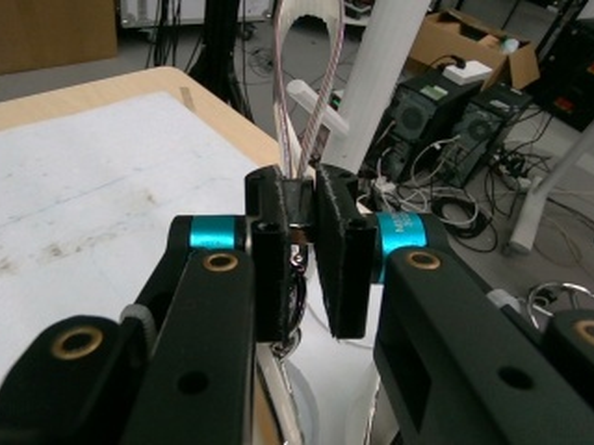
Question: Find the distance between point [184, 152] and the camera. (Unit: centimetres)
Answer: 45.1

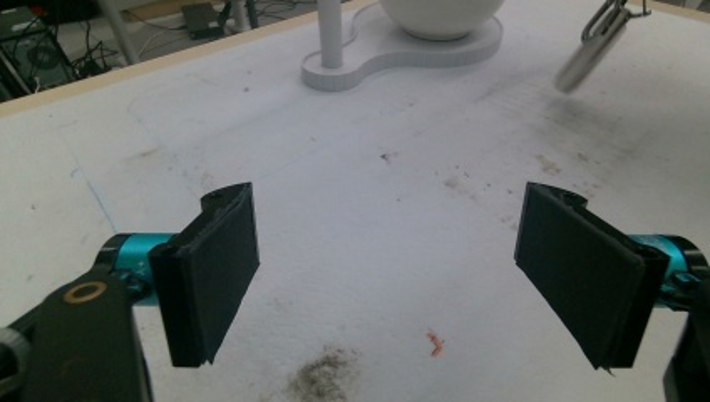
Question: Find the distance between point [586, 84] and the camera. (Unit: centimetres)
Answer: 35.3

